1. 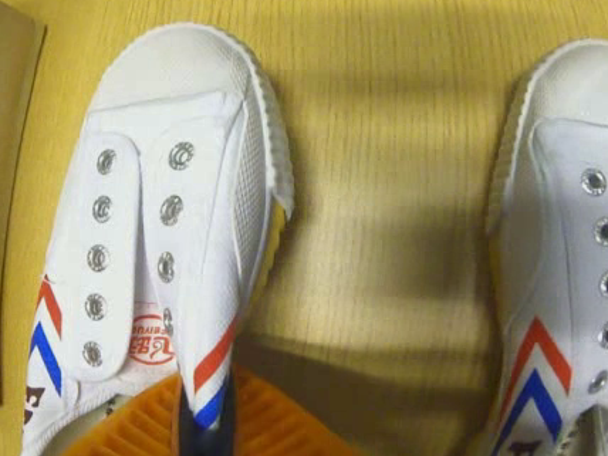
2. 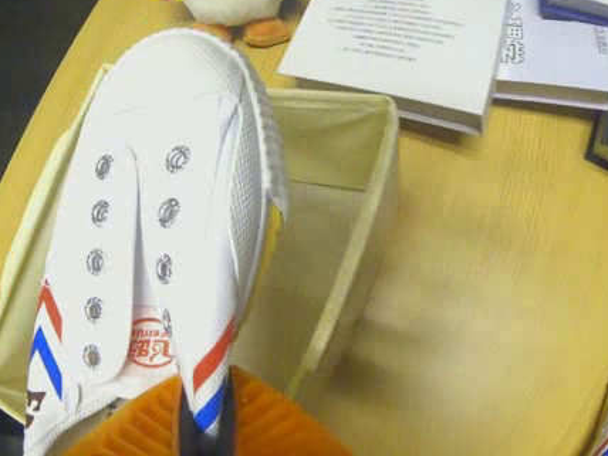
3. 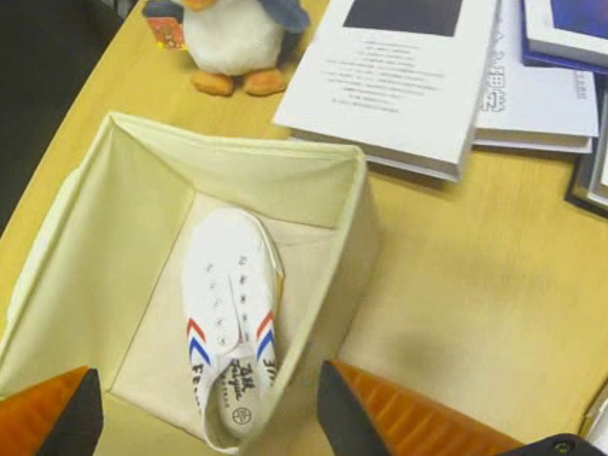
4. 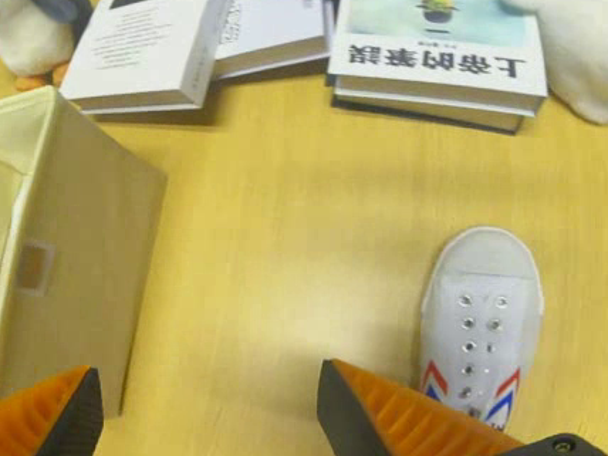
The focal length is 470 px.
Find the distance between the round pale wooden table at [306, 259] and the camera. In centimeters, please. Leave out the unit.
37.6
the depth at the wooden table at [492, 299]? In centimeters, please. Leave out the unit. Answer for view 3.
36.7
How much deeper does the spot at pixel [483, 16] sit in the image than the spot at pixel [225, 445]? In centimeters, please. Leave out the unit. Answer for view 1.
8.0
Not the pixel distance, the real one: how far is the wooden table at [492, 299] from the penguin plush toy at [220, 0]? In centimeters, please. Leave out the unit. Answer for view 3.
36.9
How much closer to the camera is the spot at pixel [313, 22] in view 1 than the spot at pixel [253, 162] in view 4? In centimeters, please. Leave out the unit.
21.6
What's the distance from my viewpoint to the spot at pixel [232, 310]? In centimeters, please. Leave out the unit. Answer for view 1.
12.2
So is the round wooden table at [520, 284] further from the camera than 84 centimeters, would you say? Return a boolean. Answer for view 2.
false
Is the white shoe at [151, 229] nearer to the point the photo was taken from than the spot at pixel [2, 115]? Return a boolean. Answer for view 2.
true
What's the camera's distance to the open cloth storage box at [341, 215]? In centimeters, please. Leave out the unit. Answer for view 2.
39.0
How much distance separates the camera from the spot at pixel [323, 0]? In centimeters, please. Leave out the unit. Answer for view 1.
19.3
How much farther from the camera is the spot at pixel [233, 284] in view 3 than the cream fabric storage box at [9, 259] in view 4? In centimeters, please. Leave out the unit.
12.9
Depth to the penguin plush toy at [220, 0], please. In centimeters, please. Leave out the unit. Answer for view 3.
35.3
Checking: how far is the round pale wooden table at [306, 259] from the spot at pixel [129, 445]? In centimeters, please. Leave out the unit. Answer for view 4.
24.9
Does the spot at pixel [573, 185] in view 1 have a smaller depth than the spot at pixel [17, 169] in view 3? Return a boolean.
true
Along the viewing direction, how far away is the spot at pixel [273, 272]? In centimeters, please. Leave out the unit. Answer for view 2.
39.4
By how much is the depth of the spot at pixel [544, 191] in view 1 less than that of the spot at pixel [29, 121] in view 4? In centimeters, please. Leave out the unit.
16.4
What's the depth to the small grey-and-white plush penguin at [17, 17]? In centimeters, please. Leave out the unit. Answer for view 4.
38.3
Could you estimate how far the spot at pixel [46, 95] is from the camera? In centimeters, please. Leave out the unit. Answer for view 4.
26.6
